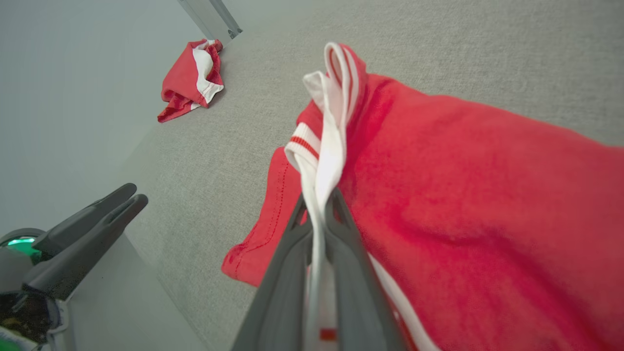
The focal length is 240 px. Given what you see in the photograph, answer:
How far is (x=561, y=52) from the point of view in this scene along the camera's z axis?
0.153 metres

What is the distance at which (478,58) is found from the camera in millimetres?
189

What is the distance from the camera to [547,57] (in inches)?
6.19

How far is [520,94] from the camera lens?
0.500 feet

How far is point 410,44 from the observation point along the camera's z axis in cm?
23.5

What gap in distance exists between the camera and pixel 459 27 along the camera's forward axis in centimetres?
21.5

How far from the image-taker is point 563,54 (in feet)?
0.496

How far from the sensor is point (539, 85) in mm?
149

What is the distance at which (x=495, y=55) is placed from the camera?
0.182 meters

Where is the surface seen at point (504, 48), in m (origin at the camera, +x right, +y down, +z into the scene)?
(0.151, -0.099, 0.182)

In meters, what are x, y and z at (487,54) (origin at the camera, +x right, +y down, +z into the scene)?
(0.141, -0.095, 0.186)

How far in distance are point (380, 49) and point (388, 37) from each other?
18 mm

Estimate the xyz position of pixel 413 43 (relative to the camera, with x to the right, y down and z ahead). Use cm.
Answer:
(10.0, -12.8, 23.3)

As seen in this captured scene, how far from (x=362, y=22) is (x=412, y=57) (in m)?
0.091
